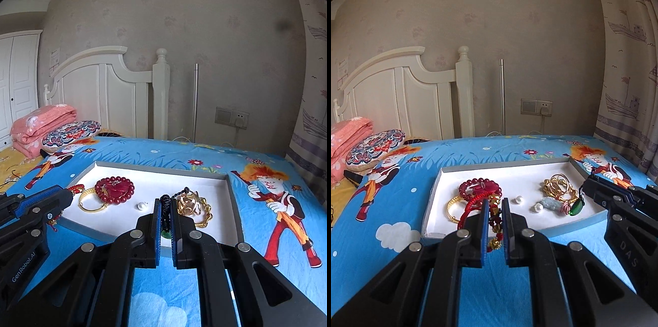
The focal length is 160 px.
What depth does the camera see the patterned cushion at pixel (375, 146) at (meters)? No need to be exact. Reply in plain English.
Relative to the camera, the patterned cushion at pixel (375, 146) sits at a depth of 0.56 m.
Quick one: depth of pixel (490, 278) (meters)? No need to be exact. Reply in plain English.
The distance between the camera and pixel (490, 278) comes out to 0.15 m.
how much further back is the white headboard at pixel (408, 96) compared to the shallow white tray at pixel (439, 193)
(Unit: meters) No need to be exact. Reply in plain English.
With the shallow white tray at pixel (439, 193) set to zero depth, the white headboard at pixel (408, 96) sits at 0.54 m.
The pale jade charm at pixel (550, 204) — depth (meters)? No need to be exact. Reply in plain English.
The depth of the pale jade charm at pixel (550, 204) is 0.24 m.
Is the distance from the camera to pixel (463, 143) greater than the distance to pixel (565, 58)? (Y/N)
N
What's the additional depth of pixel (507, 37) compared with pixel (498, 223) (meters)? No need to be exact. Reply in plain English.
Behind pixel (498, 223), at a greater camera distance, sits pixel (507, 37), by 0.52 m.
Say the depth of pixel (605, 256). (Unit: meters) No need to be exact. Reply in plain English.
Pixel (605, 256) is at a depth of 0.15 m.
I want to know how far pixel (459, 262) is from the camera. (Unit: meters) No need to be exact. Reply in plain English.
Pixel (459, 262) lies at roughly 0.06 m from the camera.
